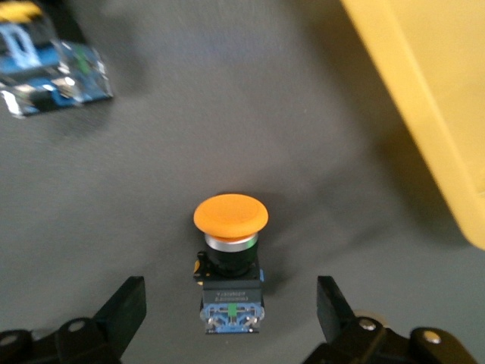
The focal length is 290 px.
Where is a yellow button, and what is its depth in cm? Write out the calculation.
Position in the image: (231, 215)
Opposite edges: (194, 216), (267, 216)
Size in pixels = 267 - 194 = 73 px
Physical size ≈ 3.9 cm
Depth = focal length · physical size / size in pixels = 290 · 3.9 / 73 = 15.5 cm
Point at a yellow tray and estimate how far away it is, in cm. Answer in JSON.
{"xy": [425, 45], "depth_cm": 14.7}
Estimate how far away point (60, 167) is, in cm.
15.9
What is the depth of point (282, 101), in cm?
15.6
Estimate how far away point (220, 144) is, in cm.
16.2
